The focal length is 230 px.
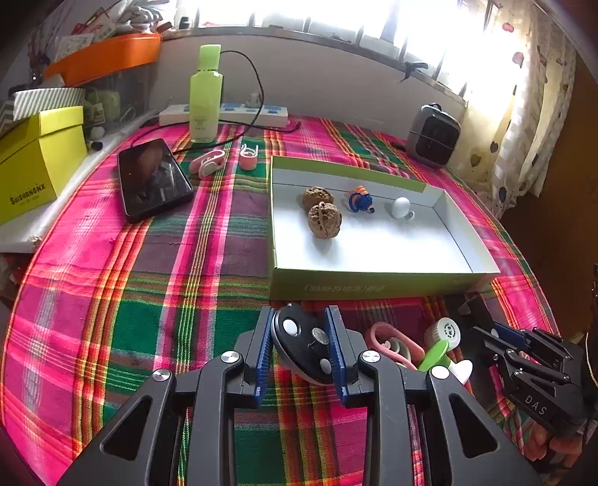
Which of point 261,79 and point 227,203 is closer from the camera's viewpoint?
point 227,203

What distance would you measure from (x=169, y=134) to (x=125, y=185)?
0.181 metres

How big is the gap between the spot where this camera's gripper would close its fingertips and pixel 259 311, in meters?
0.032

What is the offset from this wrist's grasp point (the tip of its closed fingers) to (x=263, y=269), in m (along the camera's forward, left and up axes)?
(0.042, 0.027, 0.023)

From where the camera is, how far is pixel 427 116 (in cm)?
36.1

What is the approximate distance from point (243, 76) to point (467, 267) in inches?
24.15

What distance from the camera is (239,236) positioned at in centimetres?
18.9

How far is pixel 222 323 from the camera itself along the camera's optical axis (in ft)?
0.455

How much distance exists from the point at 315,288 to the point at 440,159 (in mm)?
475

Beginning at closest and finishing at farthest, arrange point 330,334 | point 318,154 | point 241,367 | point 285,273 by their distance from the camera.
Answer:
point 241,367
point 330,334
point 285,273
point 318,154

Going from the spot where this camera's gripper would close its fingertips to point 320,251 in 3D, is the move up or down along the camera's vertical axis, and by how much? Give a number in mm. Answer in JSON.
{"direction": "up", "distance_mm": 37}

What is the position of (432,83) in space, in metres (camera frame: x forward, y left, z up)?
(0.471, -0.411, 0.524)

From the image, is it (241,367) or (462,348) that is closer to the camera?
(241,367)

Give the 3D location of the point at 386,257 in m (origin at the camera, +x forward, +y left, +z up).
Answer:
(0.206, -0.082, -0.003)

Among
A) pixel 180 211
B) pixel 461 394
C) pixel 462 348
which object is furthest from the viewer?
pixel 180 211

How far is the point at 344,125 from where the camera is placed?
48.6 cm

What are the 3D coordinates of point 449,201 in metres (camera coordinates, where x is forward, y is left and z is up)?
(0.260, -0.206, 0.072)

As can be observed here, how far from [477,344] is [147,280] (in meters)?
0.268

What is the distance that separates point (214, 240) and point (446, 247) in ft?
0.840

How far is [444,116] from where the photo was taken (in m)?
0.352

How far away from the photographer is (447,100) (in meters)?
0.509

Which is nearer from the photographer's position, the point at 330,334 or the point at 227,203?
the point at 330,334

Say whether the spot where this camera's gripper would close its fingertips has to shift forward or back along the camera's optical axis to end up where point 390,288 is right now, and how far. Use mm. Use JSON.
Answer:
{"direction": "forward", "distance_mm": 28}

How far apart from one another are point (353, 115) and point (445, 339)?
620mm

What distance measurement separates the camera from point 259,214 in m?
0.211

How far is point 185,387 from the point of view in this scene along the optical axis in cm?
6.2

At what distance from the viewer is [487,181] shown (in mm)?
602
